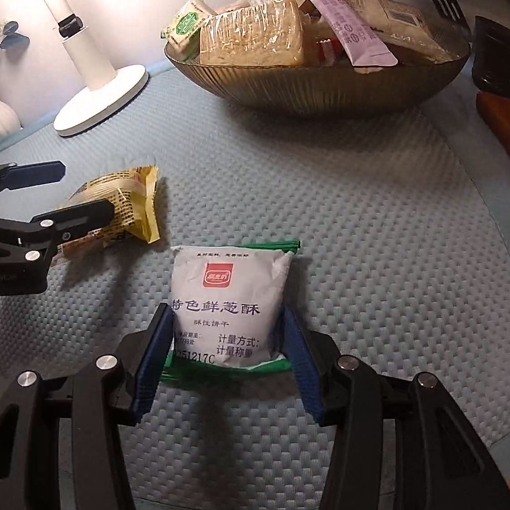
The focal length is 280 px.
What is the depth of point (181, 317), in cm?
11.6
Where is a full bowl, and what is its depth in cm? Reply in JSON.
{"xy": [316, 89], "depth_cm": 13.7}
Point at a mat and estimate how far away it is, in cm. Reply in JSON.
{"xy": [361, 215], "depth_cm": 14.6}
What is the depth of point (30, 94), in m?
0.415
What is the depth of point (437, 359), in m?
0.095
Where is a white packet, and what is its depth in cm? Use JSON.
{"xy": [230, 300], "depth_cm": 11.2}
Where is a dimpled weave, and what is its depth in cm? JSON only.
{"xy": [383, 224], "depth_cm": 13.9}
